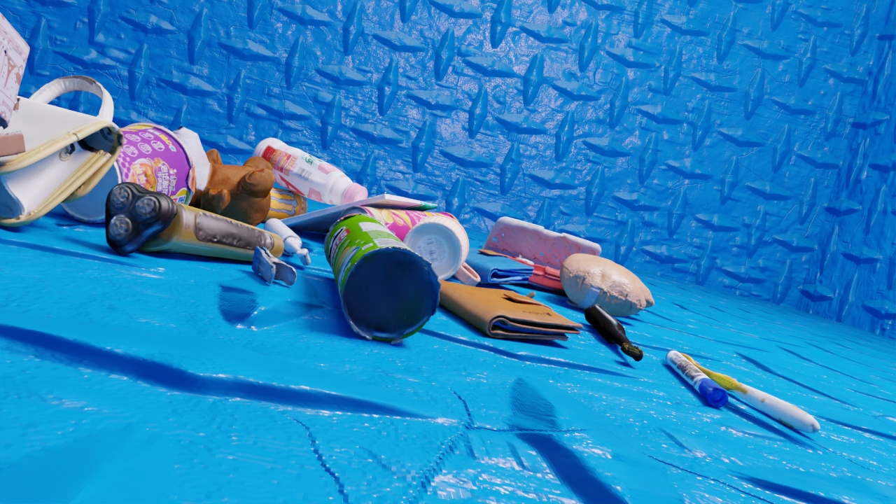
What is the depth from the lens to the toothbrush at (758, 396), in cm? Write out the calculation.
Opposite edges: (681, 355), (819, 425)
Physical size parallel to the image plane ≈ 13.7 cm
Size in the image = √((819 − 681)² + (425 − 355)²) = 155 px
Focal length ≈ 640 px
Distance from the camera = focal length × physical size / size in the image = 640 × 13.7 / 155 = 56.6 cm
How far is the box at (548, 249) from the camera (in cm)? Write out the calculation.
Opposite edges: (494, 223), (600, 255)
Physical size parallel to the image plane ≈ 18.2 cm
Size in the image = √((600 − 494)² + (255 − 223)²) = 111 px
Distance from the camera = focal length × physical size / size in the image = 640 × 18.2 / 111 = 104.9 cm
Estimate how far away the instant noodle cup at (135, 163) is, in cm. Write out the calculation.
Opposite edges: (61, 204), (193, 176)
Physical size parallel to the image plane ≈ 13.7 cm
Size in the image = √((193 − 61)² + (204 − 176)²) = 135 px
Distance from the camera = focal length × physical size / size in the image = 640 × 13.7 / 135 = 64.9 cm
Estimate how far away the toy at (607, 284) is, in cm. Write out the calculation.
Opposite edges: (559, 274), (654, 300)
Physical size parallel to the image plane ≈ 14.9 cm
Size in the image = √((654 − 559)² + (300 − 274)²) = 98 px
Distance from the camera = focal length × physical size / size in the image = 640 × 14.9 / 98 = 97.3 cm
